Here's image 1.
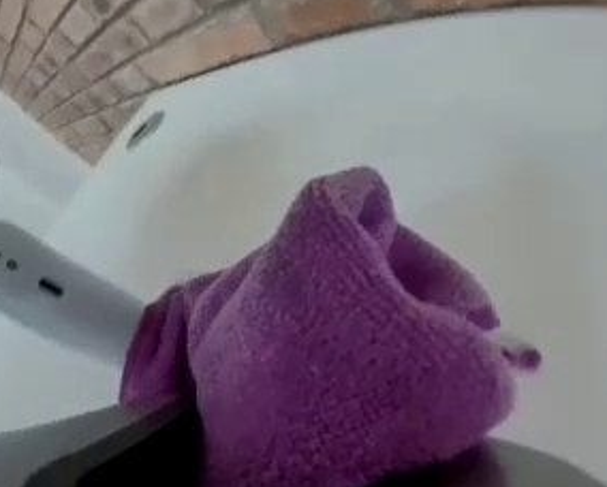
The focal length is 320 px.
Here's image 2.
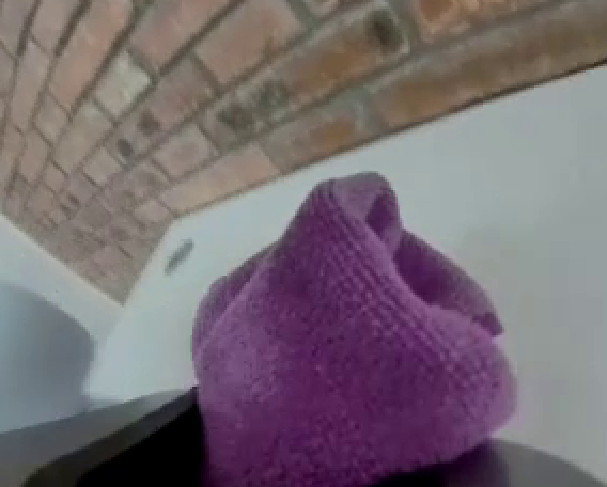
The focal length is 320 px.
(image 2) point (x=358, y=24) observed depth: 0.236 m
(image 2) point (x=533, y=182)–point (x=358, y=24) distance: 0.177 m
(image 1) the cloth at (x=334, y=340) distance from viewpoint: 0.079 m
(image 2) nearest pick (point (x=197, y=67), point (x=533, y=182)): point (x=533, y=182)
